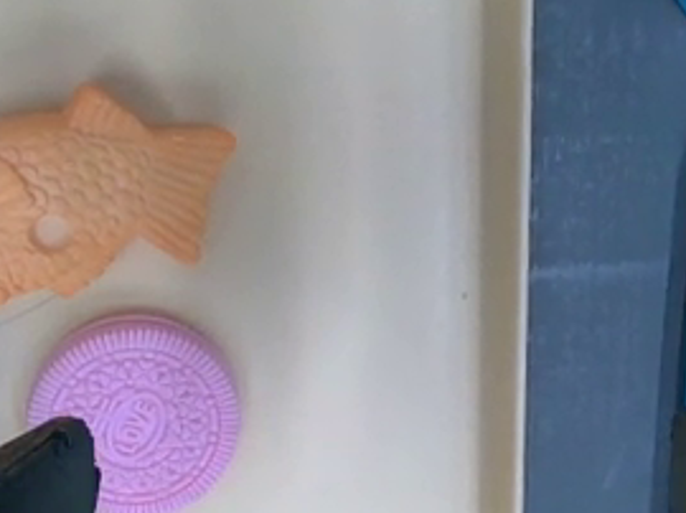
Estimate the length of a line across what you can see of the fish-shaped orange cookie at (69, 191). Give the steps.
Physical size ~ 3.3 cm
Edges: (48, 111), (93, 281)
Size in the image = sqrt((93 - 48)**2 + (281 - 111)**2) = 176 px
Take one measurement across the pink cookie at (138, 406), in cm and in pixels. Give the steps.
Physical size ~ 4.5 cm
Edges: (80, 331), (205, 491)
Size in the image = sqrt((205 - 80)**2 + (491 - 331)**2) = 203 px
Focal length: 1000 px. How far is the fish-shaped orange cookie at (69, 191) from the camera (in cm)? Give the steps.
Depth = focal length * physical size / size in the image = 1000 * 3.3 / 176 = 18.8 cm
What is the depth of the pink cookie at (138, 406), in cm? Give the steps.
Depth = focal length * physical size / size in the image = 1000 * 4.5 / 203 = 22.2 cm
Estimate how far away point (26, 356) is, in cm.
20.6
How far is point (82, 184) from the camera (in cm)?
18.4
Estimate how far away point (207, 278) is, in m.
0.211
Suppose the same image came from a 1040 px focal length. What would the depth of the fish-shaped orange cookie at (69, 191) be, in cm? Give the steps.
Depth = focal length * physical size / size in the image = 1040 * 3.3 / 176 = 19.5 cm
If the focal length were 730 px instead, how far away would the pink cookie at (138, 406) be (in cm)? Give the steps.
Depth = focal length * physical size / size in the image = 730 * 4.5 / 203 = 16.2 cm
